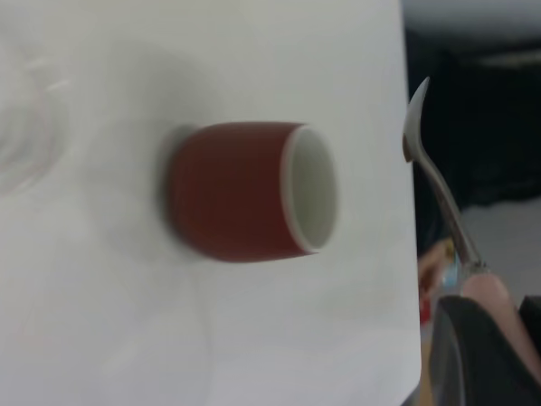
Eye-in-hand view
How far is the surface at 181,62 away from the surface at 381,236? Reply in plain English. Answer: Somewhere around 41.2 centimetres.
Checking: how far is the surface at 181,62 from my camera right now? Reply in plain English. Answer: Around 37.8 centimetres.
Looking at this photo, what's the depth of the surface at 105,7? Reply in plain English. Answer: The surface at 105,7 sits about 32.2 centimetres away.
